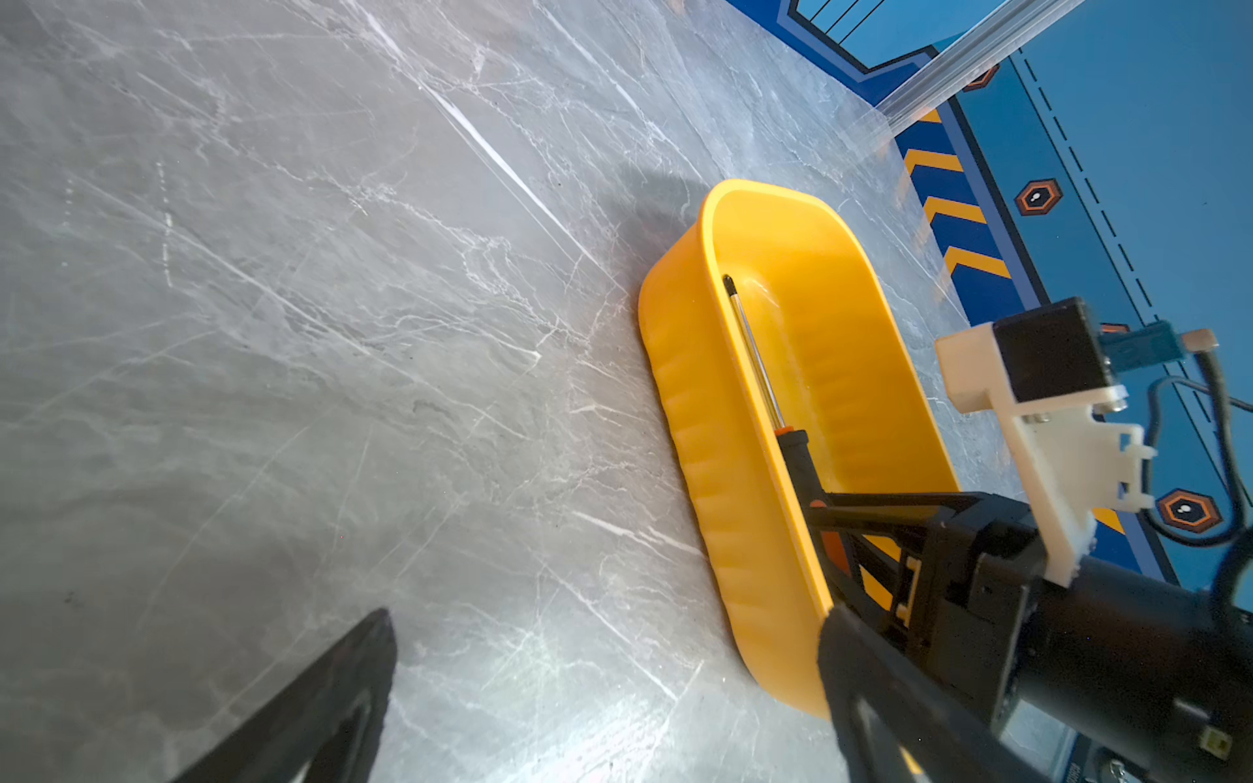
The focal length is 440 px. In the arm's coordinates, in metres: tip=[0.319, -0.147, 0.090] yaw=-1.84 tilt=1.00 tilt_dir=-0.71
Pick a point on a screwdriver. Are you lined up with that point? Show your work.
Screwdriver: at (793, 438)
Where the gripper would land if lowered straight down: (485, 618)
Offset right in the image ≈ 0.162 m
Offset up in the image ≈ 0.080 m
Image right, in the arm's axes = (cos(yaw), sin(yaw)) = (cos(-1.84), sin(-1.84)) = (-0.266, -0.964)
Image up, in the arm's axes = (-sin(yaw), cos(yaw)) = (0.964, -0.266)
Move = offset right × image right + offset up × image up = 0.162 × (-0.266, -0.964) + 0.080 × (0.964, -0.266) = (0.034, -0.177) m
Goal = tip + move = (0.319, -0.147) + (0.034, -0.177) = (0.353, -0.324) m
Length of the move = √(0.034² + (-0.177)²) = 0.180 m
Lined up (within 0.02 m)? 0.180 ≥ 0.02, so no
